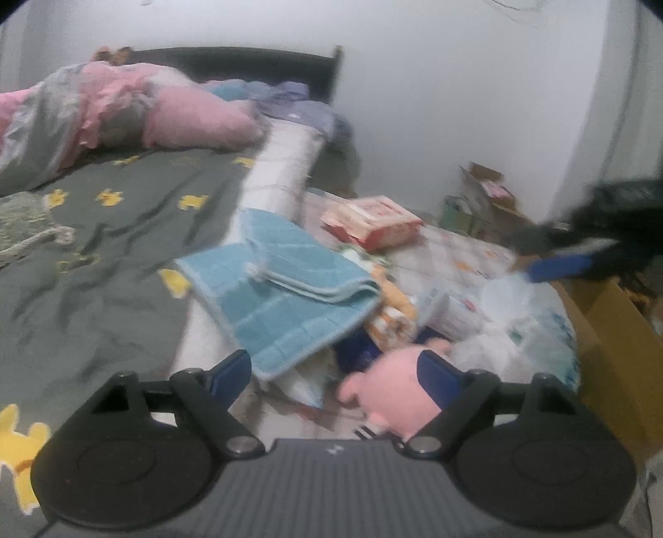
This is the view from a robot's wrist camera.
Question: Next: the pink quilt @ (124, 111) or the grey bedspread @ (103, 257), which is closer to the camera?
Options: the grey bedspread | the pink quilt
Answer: the grey bedspread

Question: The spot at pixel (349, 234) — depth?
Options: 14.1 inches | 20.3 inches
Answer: 20.3 inches

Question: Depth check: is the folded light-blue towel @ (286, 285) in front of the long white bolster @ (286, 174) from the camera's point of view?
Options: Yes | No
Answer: Yes

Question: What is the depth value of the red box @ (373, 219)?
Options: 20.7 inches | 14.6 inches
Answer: 20.7 inches

